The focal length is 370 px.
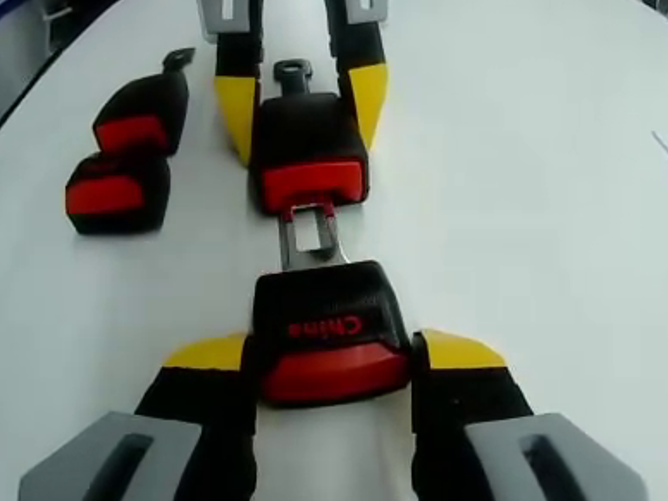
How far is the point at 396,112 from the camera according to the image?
0.22 meters

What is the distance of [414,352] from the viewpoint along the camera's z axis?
10.8cm

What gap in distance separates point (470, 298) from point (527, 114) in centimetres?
15.7

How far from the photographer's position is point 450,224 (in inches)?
6.57

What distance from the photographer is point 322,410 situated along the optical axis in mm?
122

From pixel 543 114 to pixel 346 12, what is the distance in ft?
0.54

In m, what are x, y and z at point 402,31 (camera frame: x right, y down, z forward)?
(0.068, -0.205, 0.297)

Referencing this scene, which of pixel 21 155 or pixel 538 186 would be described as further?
pixel 21 155

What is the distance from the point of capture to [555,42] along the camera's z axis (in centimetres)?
30.4

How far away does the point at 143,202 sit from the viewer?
0.483 feet

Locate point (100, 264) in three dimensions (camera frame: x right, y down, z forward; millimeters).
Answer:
(-113, 12, 153)

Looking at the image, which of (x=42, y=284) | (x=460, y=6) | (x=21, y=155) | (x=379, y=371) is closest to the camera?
(x=379, y=371)

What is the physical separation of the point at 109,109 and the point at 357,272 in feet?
0.55

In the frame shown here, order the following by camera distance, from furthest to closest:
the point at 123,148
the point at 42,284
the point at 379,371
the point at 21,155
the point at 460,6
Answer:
the point at 460,6
the point at 21,155
the point at 123,148
the point at 42,284
the point at 379,371

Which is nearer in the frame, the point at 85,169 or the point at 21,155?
the point at 85,169

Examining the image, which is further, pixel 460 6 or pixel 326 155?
pixel 460 6

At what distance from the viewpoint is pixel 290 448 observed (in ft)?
0.37

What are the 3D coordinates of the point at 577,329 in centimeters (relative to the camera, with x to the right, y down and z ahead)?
(10.6, 4.0, 13.2)

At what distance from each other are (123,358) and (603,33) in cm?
61.8

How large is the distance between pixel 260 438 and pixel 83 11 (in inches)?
52.53

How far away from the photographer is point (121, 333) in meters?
0.14

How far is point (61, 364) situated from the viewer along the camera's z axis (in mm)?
123

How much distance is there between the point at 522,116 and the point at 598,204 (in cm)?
8.6
